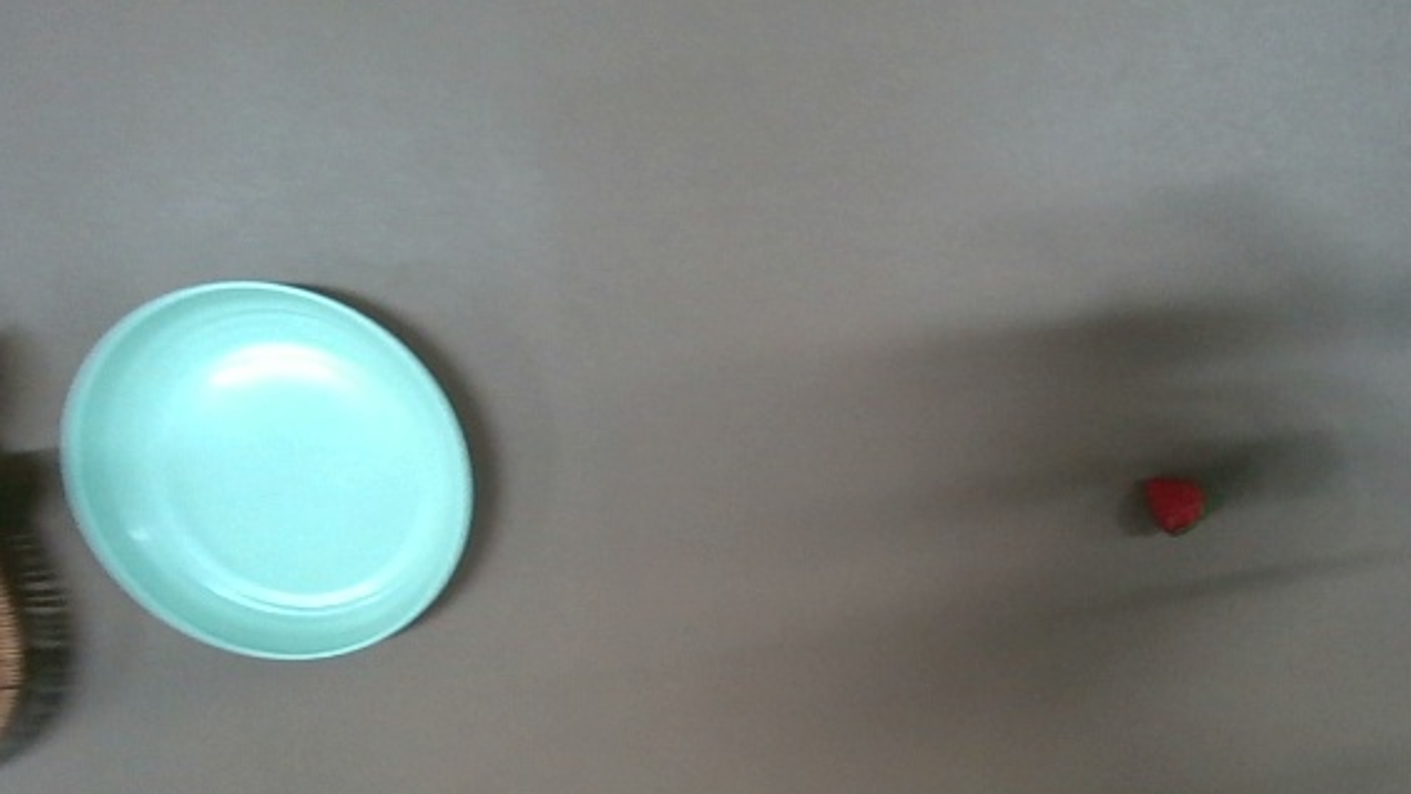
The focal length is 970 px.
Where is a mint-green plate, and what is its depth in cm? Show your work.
Pixel: (267, 464)
Opposite edges: (63, 470), (469, 470)
Apparent size = 469 - 63 = 406 px
True size ≈ 20.0 cm
Depth = focal length · true size / apparent size = 970 · 20.0 / 406 = 47.8 cm
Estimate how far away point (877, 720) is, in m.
0.585
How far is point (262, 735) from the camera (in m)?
0.560
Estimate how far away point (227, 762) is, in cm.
56.4
